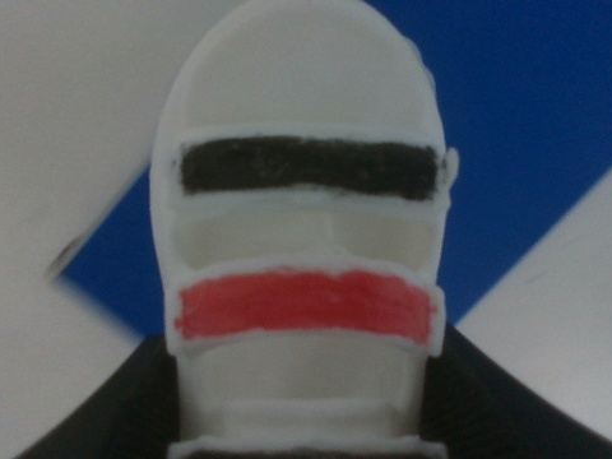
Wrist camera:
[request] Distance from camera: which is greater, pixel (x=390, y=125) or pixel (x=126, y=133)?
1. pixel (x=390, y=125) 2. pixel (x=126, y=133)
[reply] 2
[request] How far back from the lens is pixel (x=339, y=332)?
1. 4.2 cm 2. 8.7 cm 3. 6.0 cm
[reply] 2
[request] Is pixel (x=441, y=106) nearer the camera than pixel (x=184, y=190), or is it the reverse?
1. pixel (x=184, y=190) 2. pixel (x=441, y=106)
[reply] 1
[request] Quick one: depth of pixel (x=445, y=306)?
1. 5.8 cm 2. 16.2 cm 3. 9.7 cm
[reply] 2
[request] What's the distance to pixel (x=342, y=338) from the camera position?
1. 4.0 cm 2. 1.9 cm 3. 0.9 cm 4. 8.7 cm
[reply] 4
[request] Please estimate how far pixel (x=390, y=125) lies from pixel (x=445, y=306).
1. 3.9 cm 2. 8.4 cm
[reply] 2
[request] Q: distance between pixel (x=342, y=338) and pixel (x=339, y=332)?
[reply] 0.1 cm.
